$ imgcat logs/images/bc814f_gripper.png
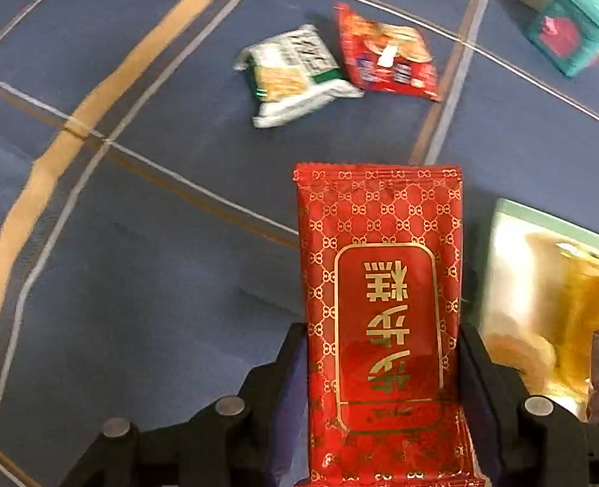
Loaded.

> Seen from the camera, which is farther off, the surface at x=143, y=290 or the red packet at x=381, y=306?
The surface at x=143, y=290
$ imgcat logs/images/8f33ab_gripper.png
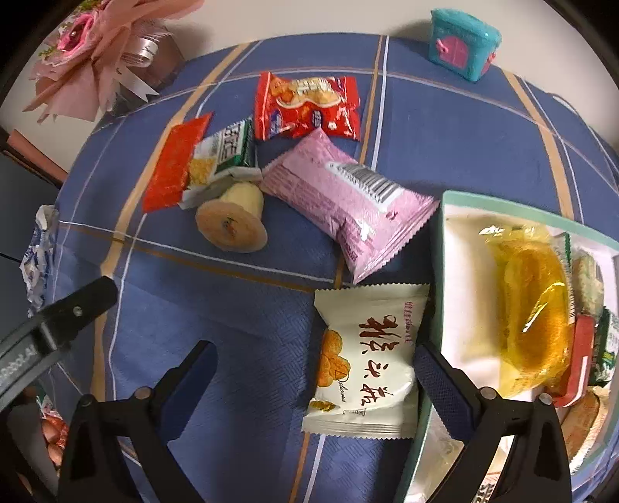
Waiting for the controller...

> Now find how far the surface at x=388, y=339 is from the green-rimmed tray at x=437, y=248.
56 millimeters
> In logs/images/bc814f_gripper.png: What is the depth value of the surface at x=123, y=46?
260 millimeters
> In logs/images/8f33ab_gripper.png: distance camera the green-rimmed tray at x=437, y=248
117 millimeters
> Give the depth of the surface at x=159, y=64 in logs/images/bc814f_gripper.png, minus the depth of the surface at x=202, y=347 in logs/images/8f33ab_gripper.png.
164 millimeters
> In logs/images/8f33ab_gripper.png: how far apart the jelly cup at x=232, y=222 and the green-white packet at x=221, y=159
57 millimeters
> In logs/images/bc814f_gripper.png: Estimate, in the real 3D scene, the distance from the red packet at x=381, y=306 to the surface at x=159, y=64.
245 millimeters
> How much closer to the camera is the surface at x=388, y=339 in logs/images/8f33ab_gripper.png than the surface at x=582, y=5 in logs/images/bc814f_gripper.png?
117 millimeters
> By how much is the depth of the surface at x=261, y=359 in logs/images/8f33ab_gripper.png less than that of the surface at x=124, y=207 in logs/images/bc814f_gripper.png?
77 millimeters
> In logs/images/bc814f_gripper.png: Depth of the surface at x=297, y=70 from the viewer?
229 millimeters
